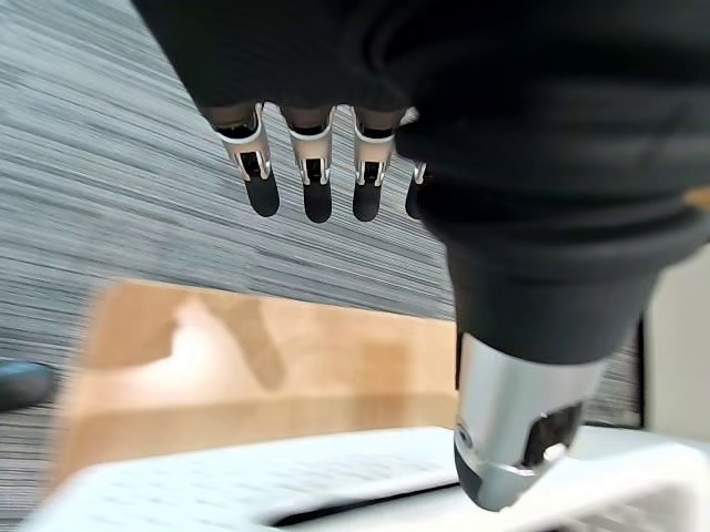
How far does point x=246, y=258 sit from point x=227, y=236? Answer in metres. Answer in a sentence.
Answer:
Going straight from point x=227, y=236 to point x=246, y=258 covers 0.050 metres.
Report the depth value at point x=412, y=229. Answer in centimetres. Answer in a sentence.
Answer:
Point x=412, y=229 has a depth from the camera of 84.6 centimetres.
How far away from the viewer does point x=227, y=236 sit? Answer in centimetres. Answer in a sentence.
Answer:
Along the camera's viewing axis, point x=227, y=236 is 62.5 centimetres out.
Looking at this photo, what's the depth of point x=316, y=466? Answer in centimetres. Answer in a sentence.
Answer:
From where the picture was taken, point x=316, y=466 is about 14.4 centimetres away.
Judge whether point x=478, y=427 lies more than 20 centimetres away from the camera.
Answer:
no
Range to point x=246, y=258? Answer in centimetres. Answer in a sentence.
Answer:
The estimated depth of point x=246, y=258 from the camera is 63.8 centimetres.
